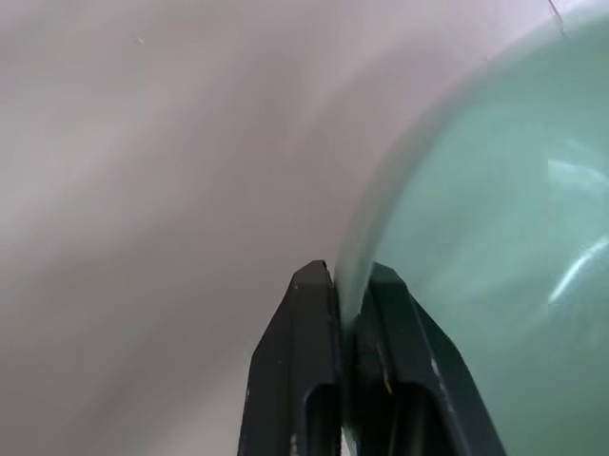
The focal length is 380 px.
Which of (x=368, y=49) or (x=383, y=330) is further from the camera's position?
(x=368, y=49)

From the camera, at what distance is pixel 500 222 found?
11.5 cm

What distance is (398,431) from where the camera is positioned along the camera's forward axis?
0.06m

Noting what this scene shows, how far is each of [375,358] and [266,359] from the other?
18 millimetres

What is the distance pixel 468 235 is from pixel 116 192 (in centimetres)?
10.6

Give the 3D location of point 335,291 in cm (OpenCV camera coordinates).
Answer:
(0.6, 1.2, 7.2)

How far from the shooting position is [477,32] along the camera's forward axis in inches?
6.12

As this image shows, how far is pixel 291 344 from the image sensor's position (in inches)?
2.48

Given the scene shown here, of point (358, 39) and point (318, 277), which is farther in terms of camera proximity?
point (358, 39)

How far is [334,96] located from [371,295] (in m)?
0.09

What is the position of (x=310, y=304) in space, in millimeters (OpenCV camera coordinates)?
(1, 14, 69)

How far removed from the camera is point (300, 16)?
128 mm

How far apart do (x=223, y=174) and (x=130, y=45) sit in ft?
0.15

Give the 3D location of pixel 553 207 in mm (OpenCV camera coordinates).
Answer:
(80, -7, 119)

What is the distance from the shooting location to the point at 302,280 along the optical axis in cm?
7.5

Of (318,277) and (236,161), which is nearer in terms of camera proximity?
(318,277)

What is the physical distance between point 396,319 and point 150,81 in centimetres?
9.8

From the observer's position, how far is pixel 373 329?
66mm

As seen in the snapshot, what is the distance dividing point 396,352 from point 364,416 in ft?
0.04

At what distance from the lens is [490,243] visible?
0.12 metres

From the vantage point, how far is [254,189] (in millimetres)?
122
